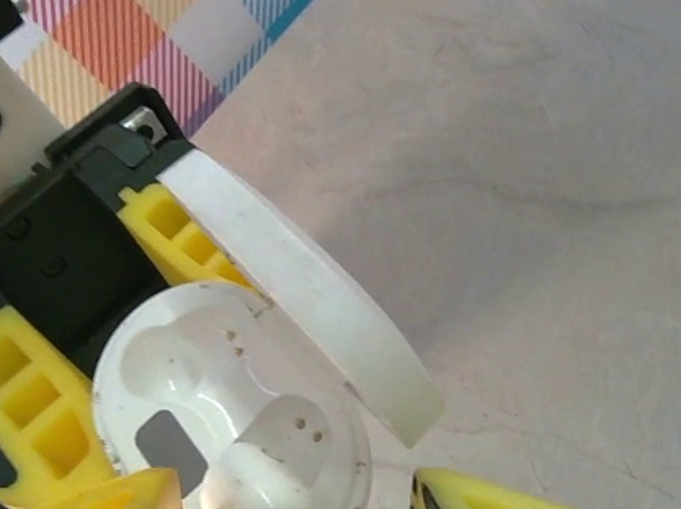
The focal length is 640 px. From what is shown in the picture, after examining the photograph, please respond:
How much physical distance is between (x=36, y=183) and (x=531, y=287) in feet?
0.984

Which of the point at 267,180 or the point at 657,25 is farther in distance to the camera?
the point at 267,180

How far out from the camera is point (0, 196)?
0.532 feet

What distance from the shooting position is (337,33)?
0.643m

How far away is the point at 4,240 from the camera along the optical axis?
0.148 m

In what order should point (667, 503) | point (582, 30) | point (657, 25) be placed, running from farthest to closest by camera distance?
point (582, 30) → point (657, 25) → point (667, 503)

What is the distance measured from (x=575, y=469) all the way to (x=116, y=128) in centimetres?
27.2

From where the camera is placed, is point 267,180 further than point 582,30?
Yes

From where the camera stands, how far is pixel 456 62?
0.525 m

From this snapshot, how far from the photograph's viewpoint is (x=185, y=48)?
700 millimetres

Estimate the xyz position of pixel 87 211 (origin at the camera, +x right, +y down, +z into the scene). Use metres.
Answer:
(-0.064, -0.011, 0.159)

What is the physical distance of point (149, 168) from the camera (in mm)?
149

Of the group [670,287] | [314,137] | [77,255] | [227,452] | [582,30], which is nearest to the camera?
[227,452]

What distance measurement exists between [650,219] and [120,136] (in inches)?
12.30

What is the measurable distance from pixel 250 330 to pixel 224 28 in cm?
66.9

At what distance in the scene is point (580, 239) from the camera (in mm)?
387

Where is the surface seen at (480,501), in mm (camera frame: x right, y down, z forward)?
(17, 30, 80)

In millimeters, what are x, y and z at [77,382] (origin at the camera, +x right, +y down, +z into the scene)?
(-53, 26, 125)

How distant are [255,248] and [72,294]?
0.102 metres

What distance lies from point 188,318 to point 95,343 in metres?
0.068

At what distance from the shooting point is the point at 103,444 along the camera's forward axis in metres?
0.113

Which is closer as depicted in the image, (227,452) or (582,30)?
(227,452)

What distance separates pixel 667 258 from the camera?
1.164 ft
